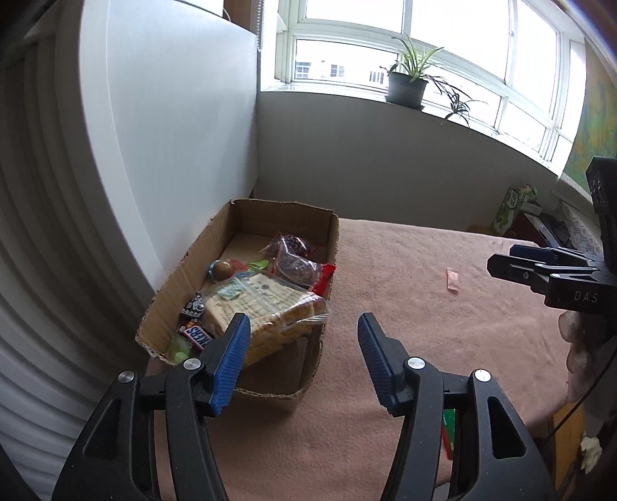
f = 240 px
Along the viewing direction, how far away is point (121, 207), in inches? 6.7 in or so.
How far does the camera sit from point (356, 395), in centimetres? Its depth is about 20.6 cm.
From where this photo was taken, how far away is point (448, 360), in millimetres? 231 mm from the camera.
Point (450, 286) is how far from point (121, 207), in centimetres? My estimate is 43.5 cm.
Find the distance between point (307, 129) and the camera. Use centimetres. 70.1 cm, roughly.
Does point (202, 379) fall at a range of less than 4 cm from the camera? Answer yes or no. No.
